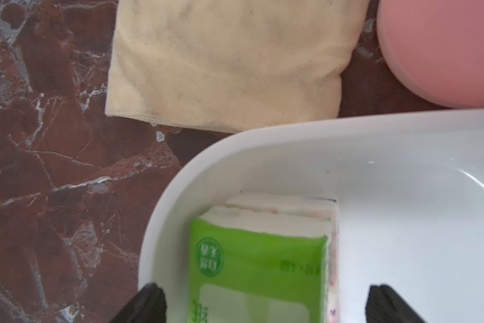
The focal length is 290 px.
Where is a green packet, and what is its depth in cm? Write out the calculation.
Pixel: (258, 255)
Edge pixels: (189, 294), (325, 301)
Size in the image = √((325 − 189)² + (301 − 294)²) = 136 px
Physical size ≈ 4.8 cm
Distance from the camera = focal length × physical size ÷ size in the image = 290 × 4.8 ÷ 136 = 10.2 cm
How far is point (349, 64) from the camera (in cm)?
15.1
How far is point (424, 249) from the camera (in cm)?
13.8
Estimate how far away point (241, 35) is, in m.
0.156
